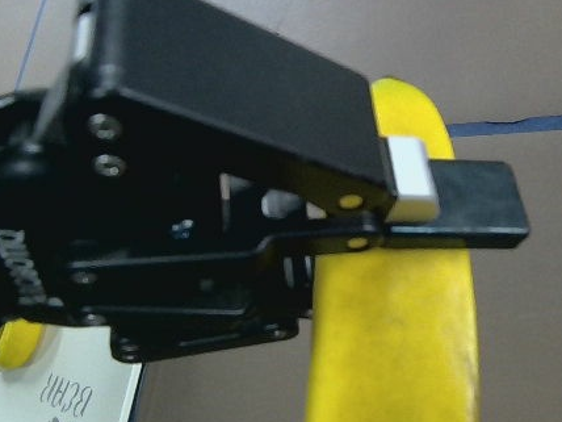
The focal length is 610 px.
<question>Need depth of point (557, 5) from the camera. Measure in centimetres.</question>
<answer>39.2 cm</answer>
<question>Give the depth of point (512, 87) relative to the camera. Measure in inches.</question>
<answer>15.6 in</answer>
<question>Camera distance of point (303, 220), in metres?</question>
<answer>0.135 m</answer>
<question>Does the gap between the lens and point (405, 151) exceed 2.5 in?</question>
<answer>yep</answer>
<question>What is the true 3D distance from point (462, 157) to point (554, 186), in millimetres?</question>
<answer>66 mm</answer>
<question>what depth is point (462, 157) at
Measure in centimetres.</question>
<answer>40.7 cm</answer>
